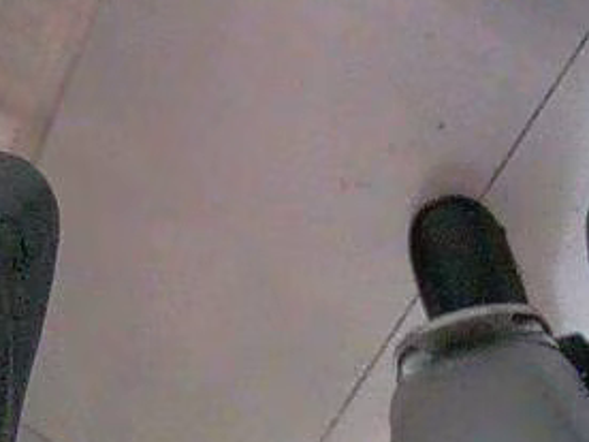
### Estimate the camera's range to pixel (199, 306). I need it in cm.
68.2 centimetres

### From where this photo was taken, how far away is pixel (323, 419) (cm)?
68.1 centimetres

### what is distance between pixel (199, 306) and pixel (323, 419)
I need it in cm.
12.9 centimetres

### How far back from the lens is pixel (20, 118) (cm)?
68.1 centimetres

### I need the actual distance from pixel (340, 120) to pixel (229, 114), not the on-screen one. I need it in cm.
8.4 centimetres

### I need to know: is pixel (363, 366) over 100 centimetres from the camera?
No

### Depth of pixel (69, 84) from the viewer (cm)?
66.8 centimetres

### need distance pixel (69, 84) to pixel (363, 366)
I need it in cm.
31.4 centimetres

